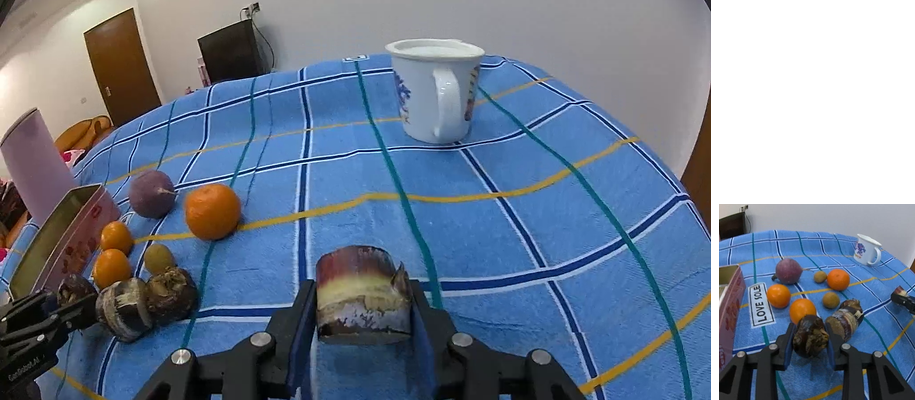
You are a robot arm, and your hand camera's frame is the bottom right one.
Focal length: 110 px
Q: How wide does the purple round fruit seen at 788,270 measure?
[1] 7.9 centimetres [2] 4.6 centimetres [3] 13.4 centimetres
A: [2] 4.6 centimetres
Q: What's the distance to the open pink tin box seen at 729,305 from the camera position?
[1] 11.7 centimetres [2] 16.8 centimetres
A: [1] 11.7 centimetres
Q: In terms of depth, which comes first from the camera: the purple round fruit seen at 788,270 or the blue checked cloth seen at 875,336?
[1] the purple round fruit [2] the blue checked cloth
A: [2] the blue checked cloth
